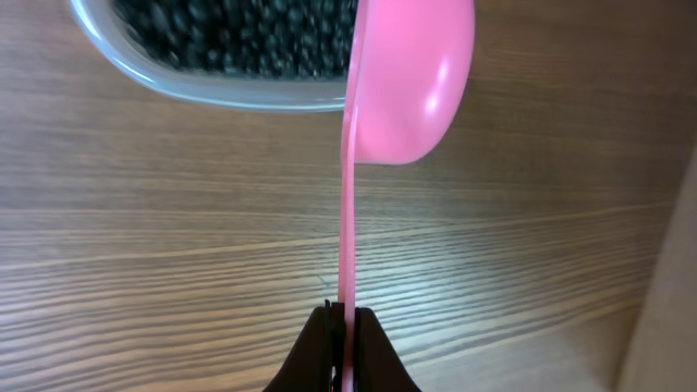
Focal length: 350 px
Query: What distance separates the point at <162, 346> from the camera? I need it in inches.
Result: about 9.7 in
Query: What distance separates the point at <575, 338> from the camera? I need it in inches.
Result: about 16.6 in
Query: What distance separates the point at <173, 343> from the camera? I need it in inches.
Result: about 9.8 in
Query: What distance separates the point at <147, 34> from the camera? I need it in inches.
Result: about 6.0 in
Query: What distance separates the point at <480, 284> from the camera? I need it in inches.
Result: about 13.4 in
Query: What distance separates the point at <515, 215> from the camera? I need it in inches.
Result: about 13.1 in
